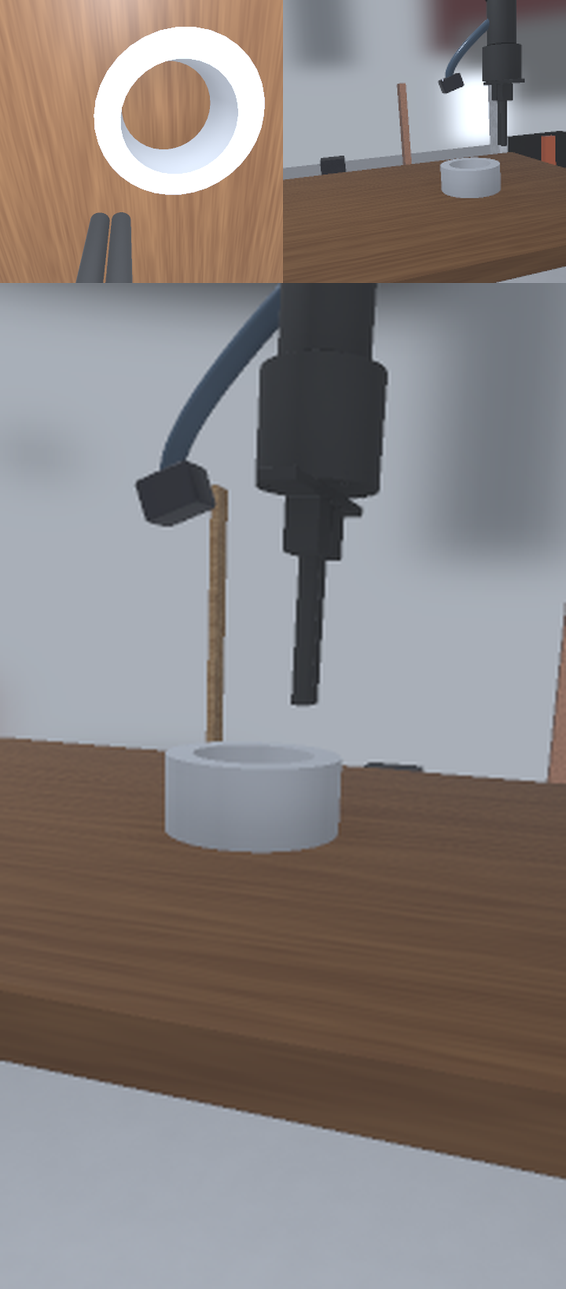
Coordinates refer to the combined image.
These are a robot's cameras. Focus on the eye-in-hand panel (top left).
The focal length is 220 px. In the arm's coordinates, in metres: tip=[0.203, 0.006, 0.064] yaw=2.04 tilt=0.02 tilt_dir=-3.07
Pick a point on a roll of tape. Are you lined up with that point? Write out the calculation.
Roll of tape: pixel (219, 129)
Going straight down, the gripper lands at: (116, 158)
Offset right in the image: about 0.080 m
Offset up in the image: about 0.034 m
Image right, in the arm's axes = (cos(yaw), sin(yaw)) = (cos(2.04), sin(2.04)) = (-0.452, 0.892)
Image up, in the arm's axes = (-sin(yaw), cos(yaw)) = (-0.892, -0.452)
Move = offset right * image right + offset up * image up = 0.080 * (-0.452, 0.892) + 0.034 * (-0.892, -0.452) = (-0.066, 0.056) m
Target = tip + move = (0.203, 0.006) + (-0.066, 0.056) = (0.137, 0.062) m
Length of the move = sqrt((-0.066)^2 + 0.056^2) = 0.087 m
Lined up (within 0.02 m)? 0.087 >= 0.02, so no
